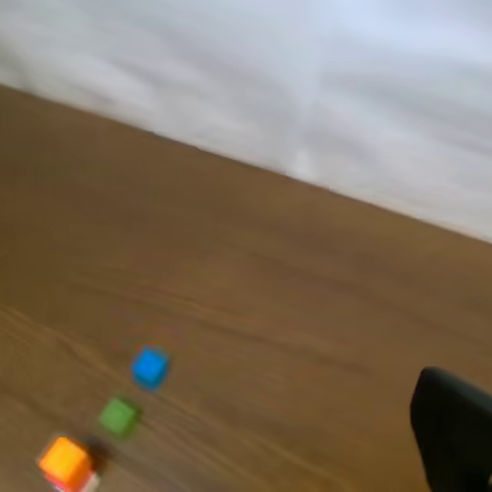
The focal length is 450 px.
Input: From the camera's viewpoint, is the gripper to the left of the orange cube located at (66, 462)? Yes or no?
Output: No.
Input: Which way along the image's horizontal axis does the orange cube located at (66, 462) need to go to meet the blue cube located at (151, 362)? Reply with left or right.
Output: right
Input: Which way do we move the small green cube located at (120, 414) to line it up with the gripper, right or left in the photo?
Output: right
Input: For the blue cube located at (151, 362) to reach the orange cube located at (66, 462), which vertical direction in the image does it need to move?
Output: down
